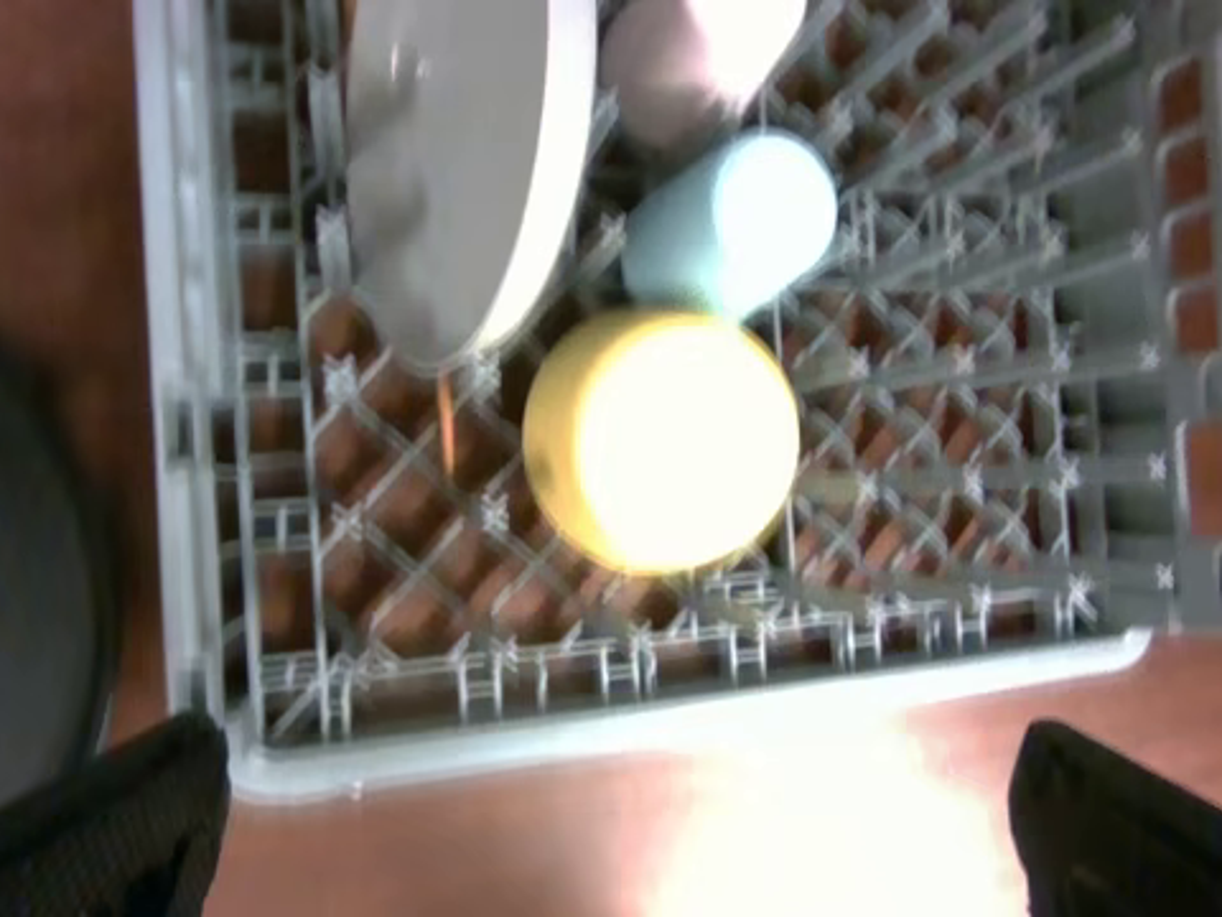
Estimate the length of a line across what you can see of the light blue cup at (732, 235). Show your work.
Physical size ≈ 6.7 cm
Edges: (685, 167), (775, 296)
Size in the image = √((775 − 685)² + (296 − 167)²) = 157 px
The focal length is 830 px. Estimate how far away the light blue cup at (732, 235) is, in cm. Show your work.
Distance = focal length × physical size / size in the image = 830 × 6.7 / 157 = 35.4 cm
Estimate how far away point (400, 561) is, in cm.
38.1
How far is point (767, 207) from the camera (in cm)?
33.1
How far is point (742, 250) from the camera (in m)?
0.329
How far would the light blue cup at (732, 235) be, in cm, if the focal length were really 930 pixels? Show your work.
Distance = focal length × physical size / size in the image = 930 × 6.7 / 157 = 39.7 cm
